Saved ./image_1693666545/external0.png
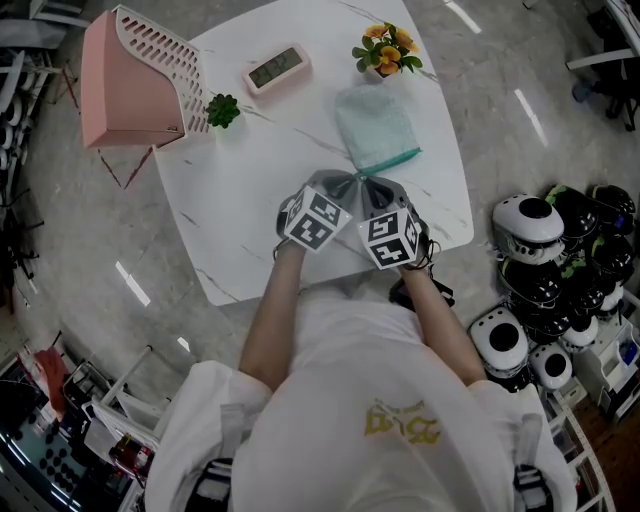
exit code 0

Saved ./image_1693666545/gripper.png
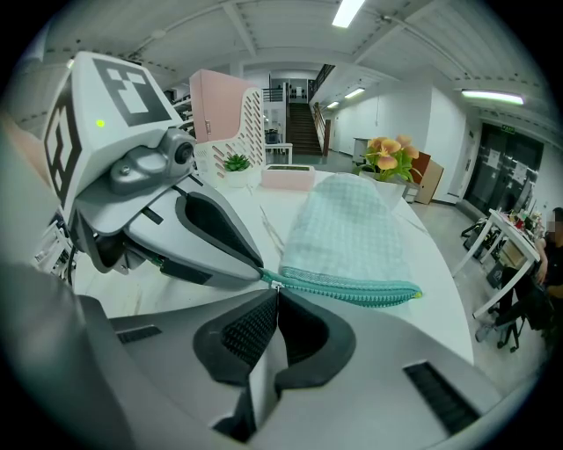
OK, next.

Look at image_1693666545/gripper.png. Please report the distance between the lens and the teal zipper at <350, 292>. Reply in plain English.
The teal zipper at <350, 292> sits 8.9 centimetres from the camera.
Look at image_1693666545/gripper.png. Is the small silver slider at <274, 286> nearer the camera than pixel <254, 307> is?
No
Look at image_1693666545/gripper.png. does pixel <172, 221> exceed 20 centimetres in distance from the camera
No
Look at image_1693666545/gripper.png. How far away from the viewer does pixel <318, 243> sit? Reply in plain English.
Relative to the camera, pixel <318, 243> sits at a depth of 12.8 centimetres.
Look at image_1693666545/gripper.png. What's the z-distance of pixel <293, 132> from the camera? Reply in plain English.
Pixel <293, 132> sits 412.8 centimetres from the camera.
